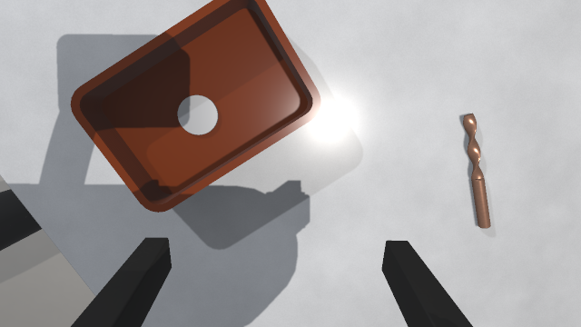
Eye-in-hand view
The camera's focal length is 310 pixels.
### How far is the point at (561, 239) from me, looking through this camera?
22.4 cm

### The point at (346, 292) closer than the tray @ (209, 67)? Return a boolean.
false

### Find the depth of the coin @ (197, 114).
18.5 cm

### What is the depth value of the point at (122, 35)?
18.0 cm

